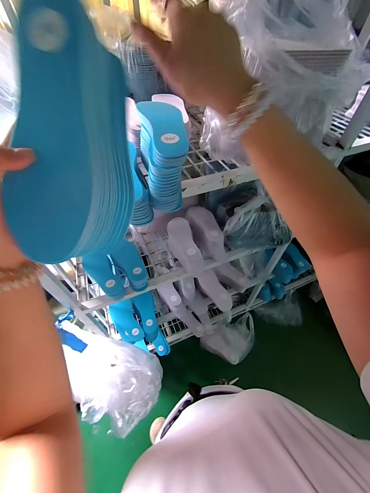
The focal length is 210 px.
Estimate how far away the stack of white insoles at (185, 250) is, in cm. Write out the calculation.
Opposite edges: (172, 219), (197, 277)
Physical span ≈ 21.1 cm
Span in pixels = √((197 − 172)² + (277 − 219)²) = 63 px
Depth = focal length × physical span / span in pixels = 210 × 21.1 / 63 = 70.3 cm
